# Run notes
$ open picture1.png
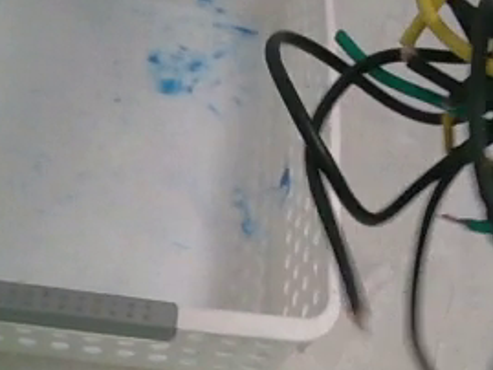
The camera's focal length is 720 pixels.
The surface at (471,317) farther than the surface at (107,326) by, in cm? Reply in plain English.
The surface at (471,317) sits 12.6 centimetres further back.
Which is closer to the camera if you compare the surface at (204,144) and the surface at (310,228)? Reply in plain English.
The closer one is the surface at (310,228).
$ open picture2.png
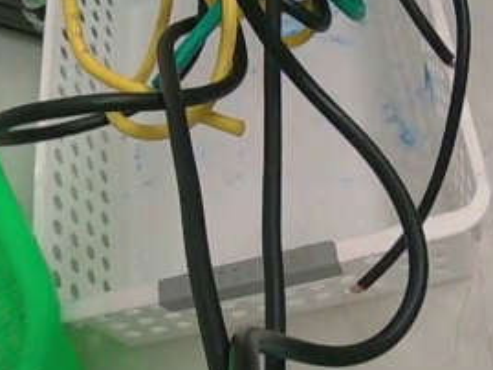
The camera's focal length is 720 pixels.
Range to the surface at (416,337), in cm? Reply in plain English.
Around 34.9 centimetres.
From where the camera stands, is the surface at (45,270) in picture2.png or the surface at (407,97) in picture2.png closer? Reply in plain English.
The nearer one is the surface at (45,270) in picture2.png.
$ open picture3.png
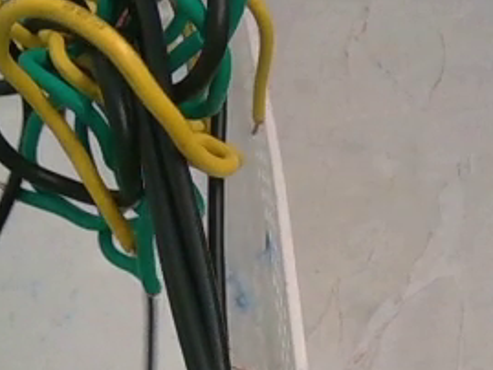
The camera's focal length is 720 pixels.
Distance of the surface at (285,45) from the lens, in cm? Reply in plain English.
Roughly 53.2 centimetres from the viewpoint.
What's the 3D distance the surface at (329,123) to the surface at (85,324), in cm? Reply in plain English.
The distance is about 20.5 centimetres.
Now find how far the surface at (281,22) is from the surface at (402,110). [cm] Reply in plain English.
Just about 12.3 centimetres.
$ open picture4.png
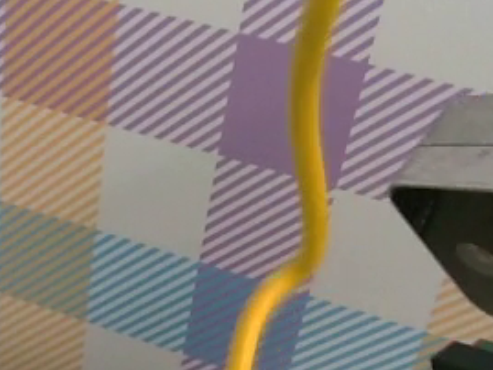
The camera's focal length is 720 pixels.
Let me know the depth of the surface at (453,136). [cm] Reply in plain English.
Approximately 12.3 centimetres.
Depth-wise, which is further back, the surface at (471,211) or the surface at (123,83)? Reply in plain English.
The surface at (123,83) sits farther back.
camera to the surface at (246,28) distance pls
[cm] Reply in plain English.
Maybe 48.4 centimetres.
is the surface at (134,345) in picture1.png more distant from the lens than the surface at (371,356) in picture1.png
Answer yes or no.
no
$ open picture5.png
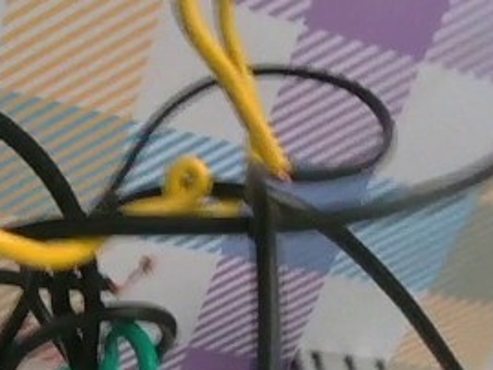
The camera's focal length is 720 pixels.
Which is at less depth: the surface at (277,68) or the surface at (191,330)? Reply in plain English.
That would be the surface at (277,68).
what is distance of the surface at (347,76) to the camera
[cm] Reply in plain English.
Maybe 48.0 centimetres.
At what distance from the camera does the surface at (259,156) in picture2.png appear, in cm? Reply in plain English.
Around 43.0 centimetres.
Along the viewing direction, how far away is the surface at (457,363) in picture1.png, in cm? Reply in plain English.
37.7 centimetres from the camera.
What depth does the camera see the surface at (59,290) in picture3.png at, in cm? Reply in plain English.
Looks like 41.5 centimetres.
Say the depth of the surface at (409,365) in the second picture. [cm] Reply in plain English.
It's about 34.3 centimetres away.
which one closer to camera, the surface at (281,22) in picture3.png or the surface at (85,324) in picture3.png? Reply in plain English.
The surface at (85,324) in picture3.png is nearer the lens.
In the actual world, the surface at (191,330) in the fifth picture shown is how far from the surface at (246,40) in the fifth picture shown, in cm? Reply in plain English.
Best guess: 23.1 centimetres.
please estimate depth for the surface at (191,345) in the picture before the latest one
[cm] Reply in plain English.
I'd estimate 57.7 centimetres.
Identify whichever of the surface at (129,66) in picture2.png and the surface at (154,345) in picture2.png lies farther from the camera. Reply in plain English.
The surface at (129,66) in picture2.png is more distant.
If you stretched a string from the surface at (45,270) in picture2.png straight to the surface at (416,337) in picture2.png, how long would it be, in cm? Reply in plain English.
Best guess: 18.0 centimetres.
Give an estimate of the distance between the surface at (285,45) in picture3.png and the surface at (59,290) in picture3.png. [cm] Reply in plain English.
It comes to 24.3 centimetres.
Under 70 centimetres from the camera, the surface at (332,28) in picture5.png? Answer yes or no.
yes
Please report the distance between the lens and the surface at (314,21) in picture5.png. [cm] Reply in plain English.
Roughly 45.9 centimetres.
